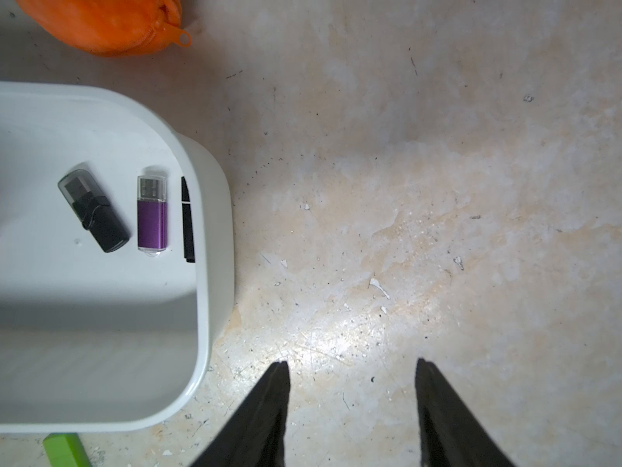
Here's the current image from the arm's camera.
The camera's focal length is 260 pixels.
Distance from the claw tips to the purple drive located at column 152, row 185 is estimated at 17.7 cm.
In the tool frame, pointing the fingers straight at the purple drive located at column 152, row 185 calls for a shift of 13.4 cm left and 3.2 cm up.
